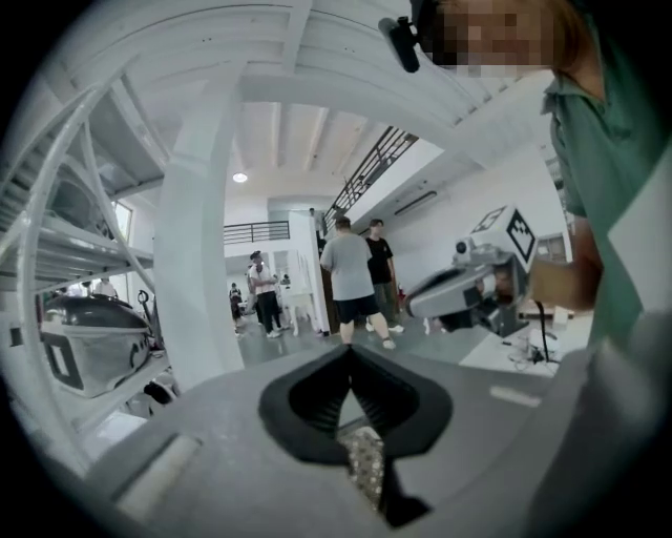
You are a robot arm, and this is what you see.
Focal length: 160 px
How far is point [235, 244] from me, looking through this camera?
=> 5.24 m.
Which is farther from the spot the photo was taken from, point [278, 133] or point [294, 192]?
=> Point [294, 192].
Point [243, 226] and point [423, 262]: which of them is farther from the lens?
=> Point [243, 226].
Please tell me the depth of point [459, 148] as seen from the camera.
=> 1.52 m.
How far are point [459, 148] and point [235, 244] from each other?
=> 6.71 m.
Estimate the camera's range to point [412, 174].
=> 2.23 m.
